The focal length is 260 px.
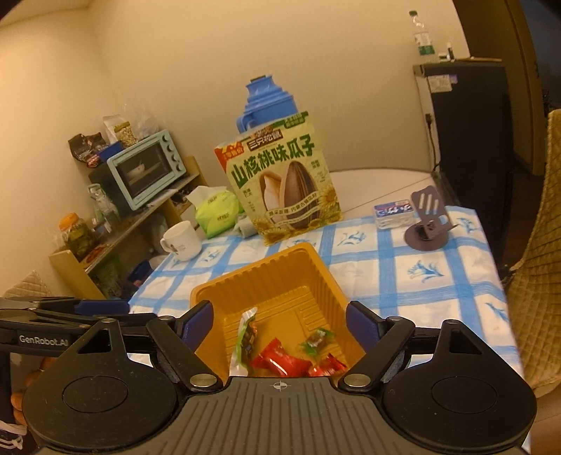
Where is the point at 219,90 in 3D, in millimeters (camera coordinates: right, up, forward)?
(-306, 765, 1132)

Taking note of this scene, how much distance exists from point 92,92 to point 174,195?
0.932 m

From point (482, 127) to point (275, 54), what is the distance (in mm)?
894

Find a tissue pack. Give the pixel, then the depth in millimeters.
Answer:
(214,214), 716 millimeters

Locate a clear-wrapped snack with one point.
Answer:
(245,336)

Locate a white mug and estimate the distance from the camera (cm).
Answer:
(181, 242), 64.0 cm

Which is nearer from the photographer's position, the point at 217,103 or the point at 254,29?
the point at 254,29

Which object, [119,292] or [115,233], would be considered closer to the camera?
[115,233]

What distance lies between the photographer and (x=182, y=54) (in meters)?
1.047

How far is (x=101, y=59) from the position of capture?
44.04 inches

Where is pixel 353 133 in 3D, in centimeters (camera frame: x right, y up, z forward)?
(32.3, 48.5, 106.1)

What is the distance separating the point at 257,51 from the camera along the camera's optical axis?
3.167ft

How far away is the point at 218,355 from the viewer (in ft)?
1.147

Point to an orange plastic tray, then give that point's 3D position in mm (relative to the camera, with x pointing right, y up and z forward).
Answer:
(281, 266), at (1, -40, 432)

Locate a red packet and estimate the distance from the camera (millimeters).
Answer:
(277, 361), 300 millimeters

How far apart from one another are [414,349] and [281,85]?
3.989 feet

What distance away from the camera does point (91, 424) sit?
0.109 feet

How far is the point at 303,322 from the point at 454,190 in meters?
0.742

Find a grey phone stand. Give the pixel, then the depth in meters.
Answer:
(428,224), 0.384 meters

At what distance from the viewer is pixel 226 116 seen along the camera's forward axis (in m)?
1.214

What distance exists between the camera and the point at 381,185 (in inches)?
25.64

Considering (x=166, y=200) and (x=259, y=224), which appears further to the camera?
(x=166, y=200)

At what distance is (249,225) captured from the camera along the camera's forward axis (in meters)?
0.638
